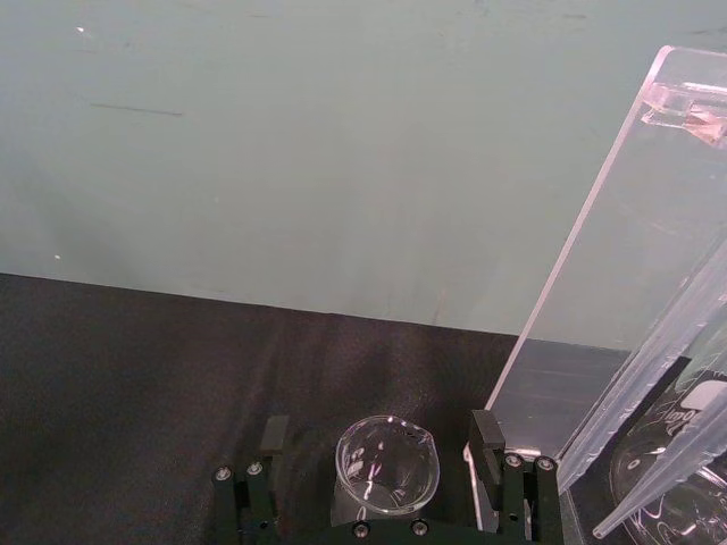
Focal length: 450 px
Compare the depth of the surface at 99,174 and the surface at 202,281. Which is farther?
Answer:
the surface at 202,281
As seen in the photo, which lies farther from the camera: the surface at 237,390 or the surface at 84,66?
Answer:
the surface at 84,66
Find the depth of the surface at 335,108. Use centimetres.
Answer:
approximately 56.7 cm
What is the distance between the surface at 84,66 and the surface at 99,174, measured point to point (centimetres)?
Answer:
approximately 15.2 cm
Which of the surface at 235,447 and the surface at 31,211 is at the greater distance from the camera?
Answer:
the surface at 31,211
I want to know how far the surface at 202,281 is from the surface at 237,390. Use centimetres.
Answer:
approximately 58.1 cm
Measure how far the surface at 335,108 and the surface at 235,447 are from each other. Use centimetres.
Answer:
approximately 46.2 cm
